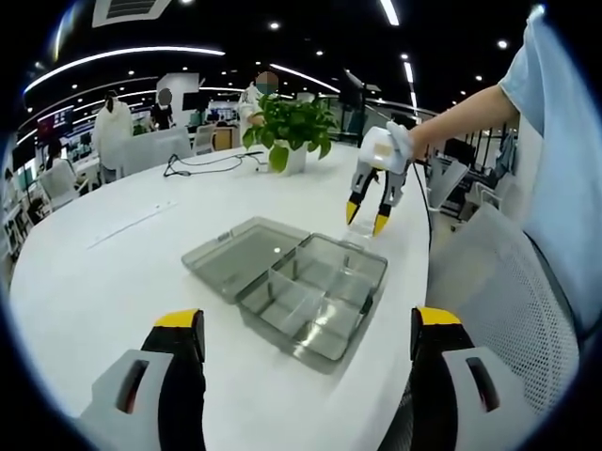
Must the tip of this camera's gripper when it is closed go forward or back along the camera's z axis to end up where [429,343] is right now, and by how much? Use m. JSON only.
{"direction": "back", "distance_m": 0.049}

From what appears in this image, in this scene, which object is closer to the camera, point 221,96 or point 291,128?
point 291,128

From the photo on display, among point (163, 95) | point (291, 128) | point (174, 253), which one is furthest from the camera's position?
point (163, 95)

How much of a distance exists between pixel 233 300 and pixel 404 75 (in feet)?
17.957

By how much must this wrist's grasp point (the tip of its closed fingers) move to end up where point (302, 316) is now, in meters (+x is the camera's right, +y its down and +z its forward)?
(-0.007, 0.050, 0.103)

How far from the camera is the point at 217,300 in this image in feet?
0.733

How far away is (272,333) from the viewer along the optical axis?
19.4cm

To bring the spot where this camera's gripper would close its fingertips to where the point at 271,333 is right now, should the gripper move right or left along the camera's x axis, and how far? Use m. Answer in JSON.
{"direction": "left", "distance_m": 0.041}

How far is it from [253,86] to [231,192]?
1.328 m

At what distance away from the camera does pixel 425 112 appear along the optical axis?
166.51 inches

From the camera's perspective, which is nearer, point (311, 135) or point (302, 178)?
point (311, 135)

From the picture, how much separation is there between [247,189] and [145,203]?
1.062 ft

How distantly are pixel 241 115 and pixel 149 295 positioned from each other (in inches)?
63.50

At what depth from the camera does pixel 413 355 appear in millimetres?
75

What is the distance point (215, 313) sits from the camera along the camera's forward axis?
0.674 ft

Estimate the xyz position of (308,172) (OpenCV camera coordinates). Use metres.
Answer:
(0.013, -0.209, 0.777)

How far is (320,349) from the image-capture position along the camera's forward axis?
180mm

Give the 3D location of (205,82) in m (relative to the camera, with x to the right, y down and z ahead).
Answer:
(-2.810, -3.998, 3.974)

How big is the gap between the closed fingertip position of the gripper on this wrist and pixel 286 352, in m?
0.098

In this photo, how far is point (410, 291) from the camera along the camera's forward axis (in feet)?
0.853

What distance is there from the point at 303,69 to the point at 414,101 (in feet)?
10.449

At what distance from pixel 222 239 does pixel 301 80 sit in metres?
5.828

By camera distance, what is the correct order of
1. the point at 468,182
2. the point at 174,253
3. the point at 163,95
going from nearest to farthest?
the point at 174,253, the point at 468,182, the point at 163,95

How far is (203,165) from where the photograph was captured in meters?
0.795

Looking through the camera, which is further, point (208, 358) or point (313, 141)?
point (313, 141)

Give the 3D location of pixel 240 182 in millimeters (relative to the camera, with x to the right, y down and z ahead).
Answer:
(-212, -136, 610)

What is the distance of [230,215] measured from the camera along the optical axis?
1.370ft
